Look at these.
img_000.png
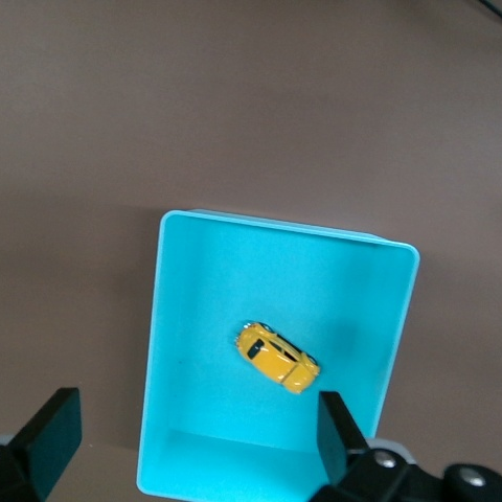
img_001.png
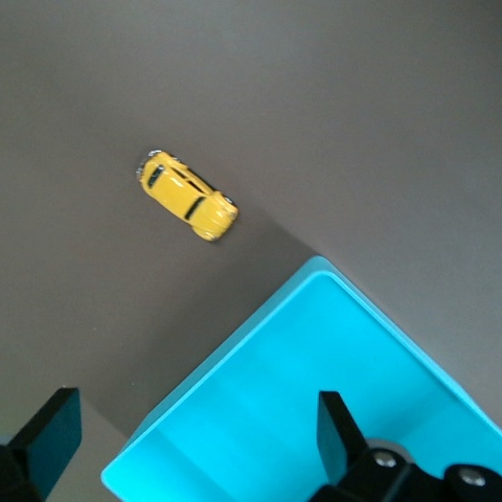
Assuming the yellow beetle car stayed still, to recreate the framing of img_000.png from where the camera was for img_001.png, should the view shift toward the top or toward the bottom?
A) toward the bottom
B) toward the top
B)
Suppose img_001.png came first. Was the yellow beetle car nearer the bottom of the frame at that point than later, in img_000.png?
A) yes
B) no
B)
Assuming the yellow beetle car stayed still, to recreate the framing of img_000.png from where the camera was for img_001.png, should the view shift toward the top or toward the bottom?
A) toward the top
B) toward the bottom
A)
